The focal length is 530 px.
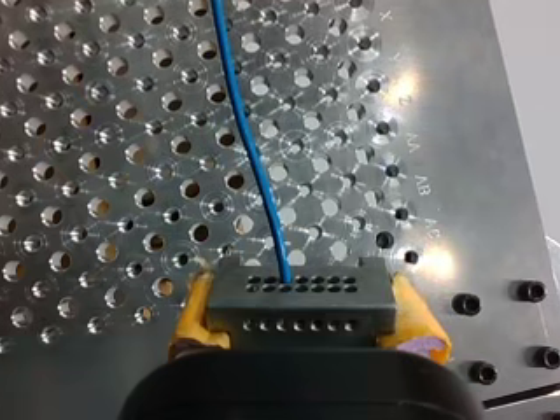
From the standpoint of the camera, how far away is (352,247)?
23.3cm

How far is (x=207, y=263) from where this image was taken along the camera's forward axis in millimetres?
232

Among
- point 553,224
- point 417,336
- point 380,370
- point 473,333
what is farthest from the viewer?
point 553,224

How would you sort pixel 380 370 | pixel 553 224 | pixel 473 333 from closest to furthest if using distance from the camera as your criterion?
1. pixel 380 370
2. pixel 473 333
3. pixel 553 224

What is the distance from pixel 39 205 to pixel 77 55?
69 mm

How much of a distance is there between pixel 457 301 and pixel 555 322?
45mm

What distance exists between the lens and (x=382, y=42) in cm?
24.3

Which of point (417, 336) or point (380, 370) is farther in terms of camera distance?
point (417, 336)

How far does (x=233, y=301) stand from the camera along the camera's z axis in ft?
0.370

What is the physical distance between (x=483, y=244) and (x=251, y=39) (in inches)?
5.51

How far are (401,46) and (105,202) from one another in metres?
0.150

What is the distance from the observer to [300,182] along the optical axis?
23.5cm

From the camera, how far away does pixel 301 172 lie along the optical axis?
236 millimetres

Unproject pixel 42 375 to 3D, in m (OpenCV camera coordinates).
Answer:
(-0.100, 0.070, 0.225)

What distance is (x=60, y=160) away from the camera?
0.234 metres

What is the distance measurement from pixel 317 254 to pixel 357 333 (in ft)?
0.394

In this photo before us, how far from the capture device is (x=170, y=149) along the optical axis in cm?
23.6

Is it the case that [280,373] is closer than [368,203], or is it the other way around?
[280,373]

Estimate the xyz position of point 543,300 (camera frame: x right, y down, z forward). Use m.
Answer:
(0.118, 0.040, 0.233)

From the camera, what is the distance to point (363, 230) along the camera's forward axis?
0.767 ft

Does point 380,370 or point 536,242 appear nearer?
point 380,370

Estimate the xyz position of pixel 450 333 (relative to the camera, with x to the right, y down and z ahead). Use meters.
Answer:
(0.076, 0.055, 0.231)

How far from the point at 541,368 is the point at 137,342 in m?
0.178
